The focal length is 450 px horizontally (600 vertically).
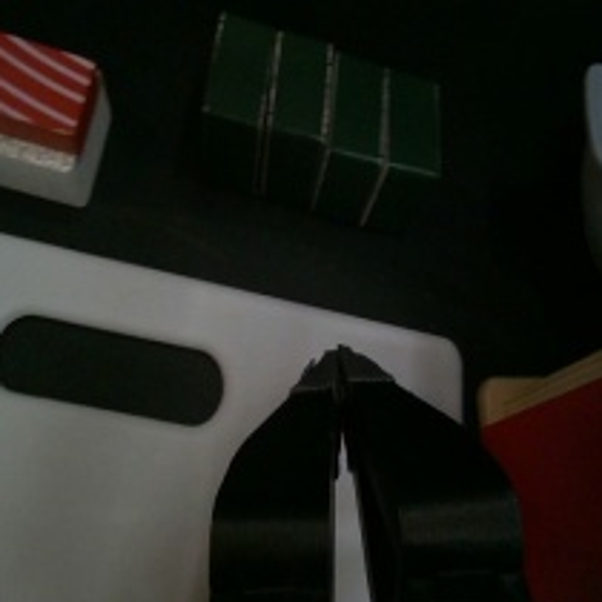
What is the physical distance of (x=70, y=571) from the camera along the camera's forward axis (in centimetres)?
16.6

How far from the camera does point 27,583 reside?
16.3 centimetres

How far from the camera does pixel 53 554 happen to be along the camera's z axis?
0.167 meters

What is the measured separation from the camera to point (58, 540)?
169 mm

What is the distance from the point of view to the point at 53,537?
6.65 inches
